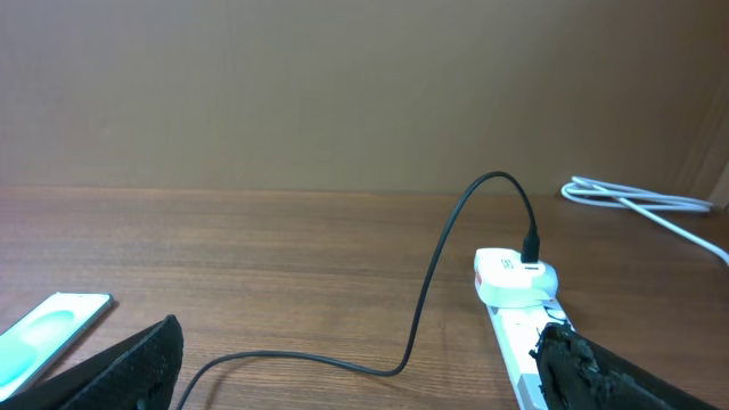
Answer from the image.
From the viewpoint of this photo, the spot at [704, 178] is 592 mm away.
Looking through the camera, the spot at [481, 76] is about 552 mm away.
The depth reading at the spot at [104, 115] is 607 mm.
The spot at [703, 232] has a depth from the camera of 509 mm.
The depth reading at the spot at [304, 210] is 579 mm.
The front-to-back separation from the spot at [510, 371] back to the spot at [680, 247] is 180 mm.
